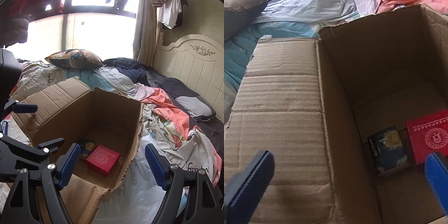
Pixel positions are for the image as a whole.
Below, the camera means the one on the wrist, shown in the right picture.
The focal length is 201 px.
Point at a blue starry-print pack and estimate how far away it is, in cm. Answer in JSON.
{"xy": [388, 151], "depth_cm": 26.3}
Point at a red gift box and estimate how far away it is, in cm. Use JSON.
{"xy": [435, 138], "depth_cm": 24.1}
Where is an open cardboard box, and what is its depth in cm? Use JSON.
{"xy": [279, 135], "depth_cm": 13.7}
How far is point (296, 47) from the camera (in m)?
0.230
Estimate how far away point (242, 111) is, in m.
0.147
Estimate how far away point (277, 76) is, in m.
0.185
